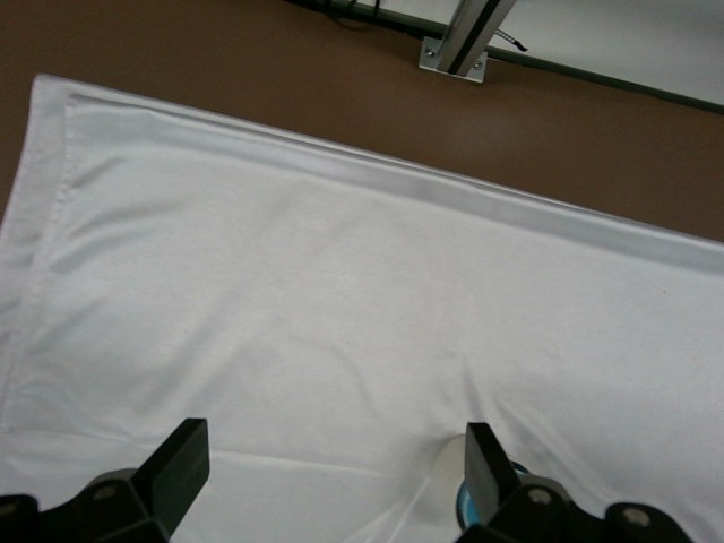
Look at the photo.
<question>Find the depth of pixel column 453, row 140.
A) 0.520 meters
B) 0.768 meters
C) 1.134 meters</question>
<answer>A</answer>
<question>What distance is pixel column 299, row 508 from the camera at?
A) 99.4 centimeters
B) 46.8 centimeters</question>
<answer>B</answer>
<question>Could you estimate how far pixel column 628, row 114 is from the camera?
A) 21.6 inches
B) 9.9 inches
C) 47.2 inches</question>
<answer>A</answer>
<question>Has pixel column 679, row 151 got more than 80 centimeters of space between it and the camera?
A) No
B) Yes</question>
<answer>A</answer>
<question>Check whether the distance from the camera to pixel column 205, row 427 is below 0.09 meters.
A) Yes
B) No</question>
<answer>B</answer>
